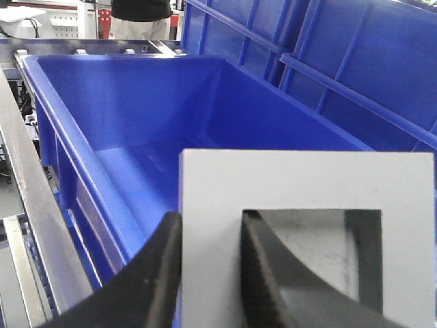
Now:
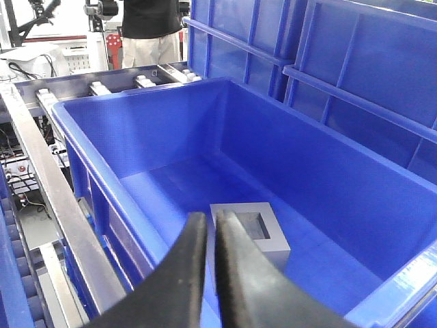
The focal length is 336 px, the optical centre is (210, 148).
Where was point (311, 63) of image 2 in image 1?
[310, 53]
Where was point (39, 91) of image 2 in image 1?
[18, 51]
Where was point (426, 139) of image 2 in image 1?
[423, 142]
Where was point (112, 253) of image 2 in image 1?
[75, 229]
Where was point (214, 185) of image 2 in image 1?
hidden
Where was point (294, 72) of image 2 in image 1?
[292, 60]
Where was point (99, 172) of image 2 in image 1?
[67, 134]
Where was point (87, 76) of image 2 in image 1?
[72, 42]
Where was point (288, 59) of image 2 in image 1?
[287, 47]
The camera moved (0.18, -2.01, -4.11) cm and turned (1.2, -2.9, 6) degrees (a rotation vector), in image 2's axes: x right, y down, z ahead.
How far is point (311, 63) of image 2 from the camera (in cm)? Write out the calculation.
In image 1: (310, 53)
Lens distortion: small
Corrected for the turn = (310, 53) rotated by (-1.2, 2.9, -6) degrees = (318, 48)
Parallax in y = 48 - 63 = -15 px
Pixels from centre = 48 - 148 = -100 px
Depth = (focal length * move down - pixels from centre * move ahead) / parallax = (336 * (-2.01) - (-100) * (-4.11)) / (-15) = (-675.36 - 411) / (-15) = -1086.36 / (-15) = 72.4 cm
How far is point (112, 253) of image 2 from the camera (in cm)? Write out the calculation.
In image 1: (75, 229)
Lens distortion: small
Corrected for the turn = (75, 229) rotated by (-1.2, 2.9, -6) degrees = (103, 248)
Parallax in x = 103 - 112 = -9 px, too small to triangulate
Estimated depth: about 48.2 cm
